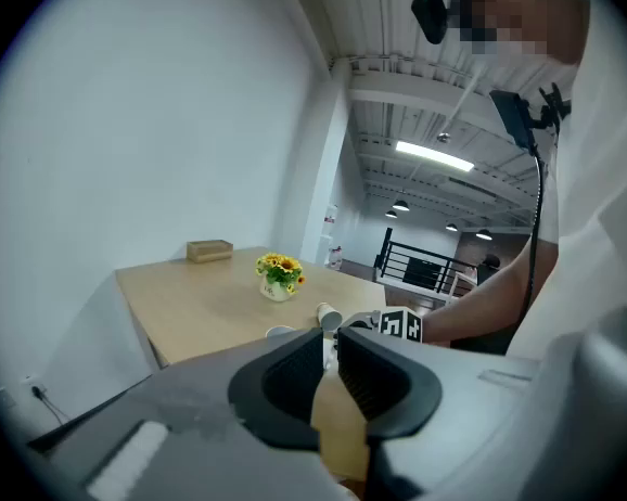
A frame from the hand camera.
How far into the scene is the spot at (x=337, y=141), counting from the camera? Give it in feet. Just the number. 5.1
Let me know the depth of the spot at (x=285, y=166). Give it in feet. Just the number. 4.4
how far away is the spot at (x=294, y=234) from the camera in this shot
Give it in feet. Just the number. 5.1
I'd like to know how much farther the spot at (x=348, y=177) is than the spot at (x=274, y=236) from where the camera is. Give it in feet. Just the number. 5.7
